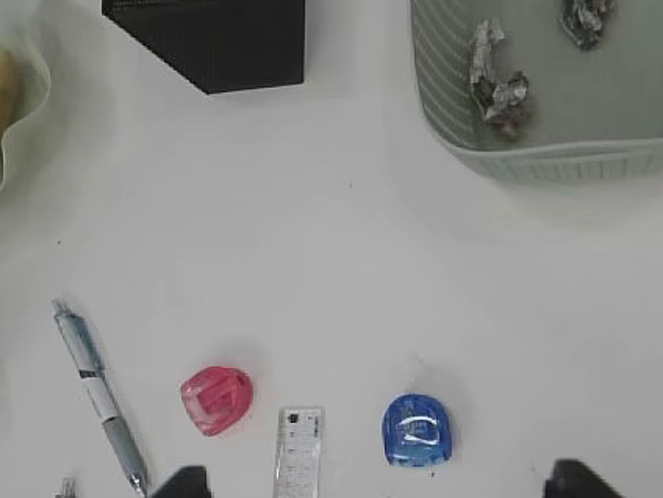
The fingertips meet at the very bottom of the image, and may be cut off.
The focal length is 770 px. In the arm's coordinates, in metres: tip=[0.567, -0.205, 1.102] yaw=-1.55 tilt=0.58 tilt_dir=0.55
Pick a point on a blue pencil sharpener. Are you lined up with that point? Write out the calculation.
Blue pencil sharpener: at (416, 423)
Spot straight below the gripper: (543, 403)
Gap right in the image ≈ -0.068 m
Gap up in the image ≈ -0.011 m
Image right, in the arm's axes = (cos(yaw), sin(yaw)) = (cos(-1.55), sin(-1.55)) = (0.021, -1.000)
Image up, in the arm's axes = (-sin(yaw), cos(yaw)) = (1.000, 0.021)
Move = gap right × image right + gap up × image up = -0.068 × (0.021, -1.000) + (-0.011) × (1.000, 0.021) = (-0.012, 0.068) m
New position = tip + move = (0.567, -0.205) + (-0.012, 0.068) = (0.555, -0.137) m
Distance to move = √((-0.012)² + 0.068²) = 0.069 m
Lined up (within 0.02 m)? 0.069 ≥ 0.02, so no
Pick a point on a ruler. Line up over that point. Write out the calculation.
Ruler: at (299, 440)
Spot straight below the gripper: (543, 403)
Gap right in the image ≈ -0.146 m
Gap up in the image ≈ -0.023 m
Image right, in the arm's axes = (cos(yaw), sin(yaw)) = (cos(-1.55), sin(-1.55)) = (0.021, -1.000)
Image up, in the arm's axes = (-sin(yaw), cos(yaw)) = (1.000, 0.021)
Move = gap right × image right + gap up × image up = -0.146 × (0.021, -1.000) + (-0.023) × (1.000, 0.021) = (-0.026, 0.146) m
New position = tip + move = (0.567, -0.205) + (-0.026, 0.146) = (0.541, -0.059) m
Distance to move = √((-0.026)² + 0.146²) = 0.148 m
Lined up before the move (within 0.02 m)? 0.148 ≥ 0.02, so no
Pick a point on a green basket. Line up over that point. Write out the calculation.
Green basket: at (629, 107)
Spot straight below the gripper: (543, 403)
Gap right in the image ≈ 0.049 m
Gap up in the image ≈ 0.163 m
Image right, in the arm's axes = (cos(yaw), sin(yaw)) = (cos(-1.55), sin(-1.55)) = (0.021, -1.000)
Image up, in the arm's axes = (-sin(yaw), cos(yaw)) = (1.000, 0.021)
Move = gap right × image right + gap up × image up = 0.049 × (0.021, -1.000) + 0.163 × (1.000, 0.021) = (0.164, -0.046) m
New position = tip + move = (0.567, -0.205) + (0.164, -0.046) = (0.731, -0.251) m
Distance to move = √(0.164² + (-0.046)²) = 0.170 m
Lined up before the move (within 0.02 m)? 0.170 ≥ 0.02, so no
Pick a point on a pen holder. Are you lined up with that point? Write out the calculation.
Pen holder: at (229, 33)
Spot straight below the gripper: (543, 403)
Gap right in the image ≈ -0.162 m
Gap up in the image ≈ 0.205 m
Image right, in the arm's axes = (cos(yaw), sin(yaw)) = (cos(-1.55), sin(-1.55)) = (0.021, -1.000)
Image up, in the arm's axes = (-sin(yaw), cos(yaw)) = (1.000, 0.021)
Move = gap right × image right + gap up × image up = -0.162 × (0.021, -1.000) + 0.205 × (1.000, 0.021) = (0.202, 0.166) m
New position = tip + move = (0.567, -0.205) + (0.202, 0.166) = (0.769, -0.039) m
Distance to move = √(0.202² + 0.166²) = 0.261 m
Lined up (within 0.02 m)? 0.261 ≥ 0.02, so no
